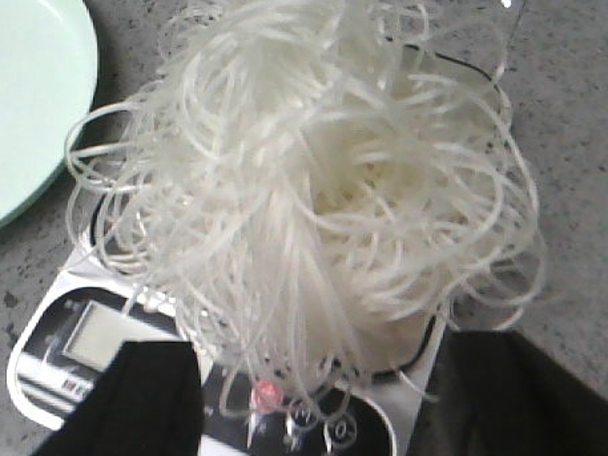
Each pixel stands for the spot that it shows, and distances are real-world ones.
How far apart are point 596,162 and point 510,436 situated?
0.849ft

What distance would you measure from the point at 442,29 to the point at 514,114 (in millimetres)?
60

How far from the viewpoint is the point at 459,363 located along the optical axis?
10.0cm

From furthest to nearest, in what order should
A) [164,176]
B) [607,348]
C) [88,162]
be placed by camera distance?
[88,162], [607,348], [164,176]

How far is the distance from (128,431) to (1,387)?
20.8cm

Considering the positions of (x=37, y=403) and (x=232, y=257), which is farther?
(x=37, y=403)

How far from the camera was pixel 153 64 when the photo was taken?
32.5 cm

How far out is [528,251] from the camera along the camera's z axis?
29.3cm

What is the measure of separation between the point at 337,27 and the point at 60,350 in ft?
0.52

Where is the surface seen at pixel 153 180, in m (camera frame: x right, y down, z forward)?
(-0.053, -0.017, 0.233)

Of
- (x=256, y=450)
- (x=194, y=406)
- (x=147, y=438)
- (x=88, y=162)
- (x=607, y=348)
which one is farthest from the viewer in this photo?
(x=88, y=162)

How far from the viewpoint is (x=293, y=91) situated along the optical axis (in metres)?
0.19

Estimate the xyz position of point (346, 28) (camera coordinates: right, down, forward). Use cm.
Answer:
(1.3, -6.2, 20.2)

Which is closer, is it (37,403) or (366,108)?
(366,108)

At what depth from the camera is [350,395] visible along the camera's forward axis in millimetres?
245

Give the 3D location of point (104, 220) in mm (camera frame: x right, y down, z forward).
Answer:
(-78, -3, 256)

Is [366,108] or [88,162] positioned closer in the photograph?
[366,108]

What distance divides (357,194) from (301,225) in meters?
0.02

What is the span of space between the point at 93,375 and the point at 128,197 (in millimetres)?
69

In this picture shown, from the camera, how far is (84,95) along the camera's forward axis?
0.976 feet

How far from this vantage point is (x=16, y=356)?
0.25m

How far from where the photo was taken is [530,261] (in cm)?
29.1

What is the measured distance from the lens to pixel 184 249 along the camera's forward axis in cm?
21.1
